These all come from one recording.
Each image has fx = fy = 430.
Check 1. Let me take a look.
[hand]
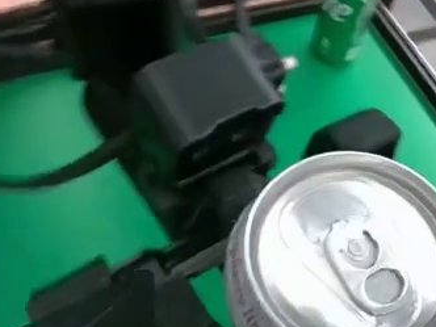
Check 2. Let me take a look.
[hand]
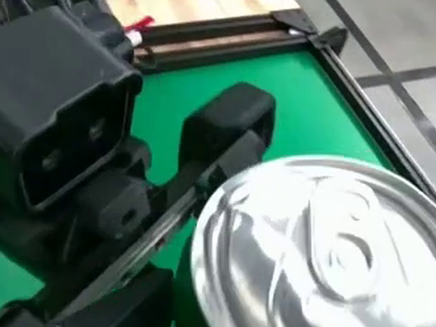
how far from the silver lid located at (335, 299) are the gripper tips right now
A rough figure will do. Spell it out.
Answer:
four centimetres
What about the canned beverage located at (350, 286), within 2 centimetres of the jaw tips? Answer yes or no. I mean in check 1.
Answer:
yes
